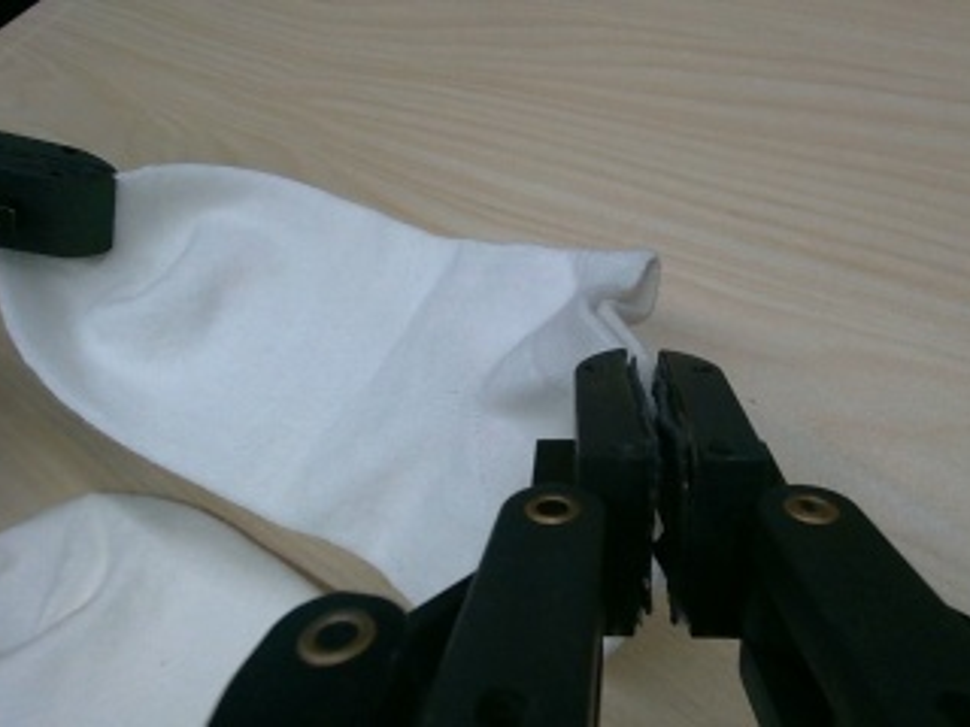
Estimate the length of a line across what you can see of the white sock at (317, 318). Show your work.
True size: about 9.0 cm
Edge pixels: (276, 523), (342, 200)
Size in pixels = sqrt((342 - 276)^2 + (523 - 200)^2) = 330 px
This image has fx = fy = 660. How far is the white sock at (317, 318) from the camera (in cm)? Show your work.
Distance = focal length * true size / size in pixels = 660 * 9.0 / 330 = 18.0 cm
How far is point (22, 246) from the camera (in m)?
0.164
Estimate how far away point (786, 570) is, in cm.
6.3
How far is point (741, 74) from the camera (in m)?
0.234
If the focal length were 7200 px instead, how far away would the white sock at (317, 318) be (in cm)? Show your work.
Distance = focal length * true size / size in pixels = 7200 * 9.0 / 330 = 196.4 cm
